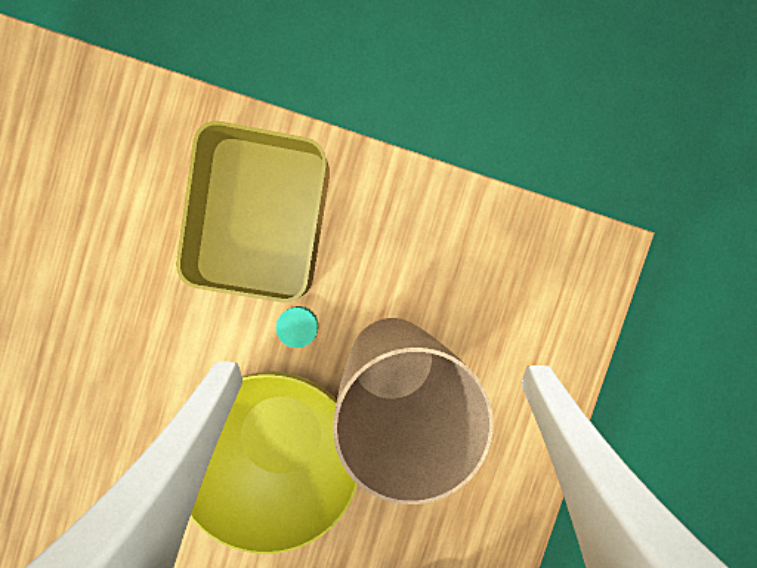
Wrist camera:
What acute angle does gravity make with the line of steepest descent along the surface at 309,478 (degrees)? 54 deg.
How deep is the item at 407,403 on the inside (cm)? 14.1 cm.
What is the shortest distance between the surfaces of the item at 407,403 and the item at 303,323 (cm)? 3.6 cm.
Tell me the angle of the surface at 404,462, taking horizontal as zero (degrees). 89 deg.
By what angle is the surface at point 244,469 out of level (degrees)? 34 deg.
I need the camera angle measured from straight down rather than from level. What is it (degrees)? 5 deg.
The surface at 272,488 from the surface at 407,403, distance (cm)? 15.7 cm.
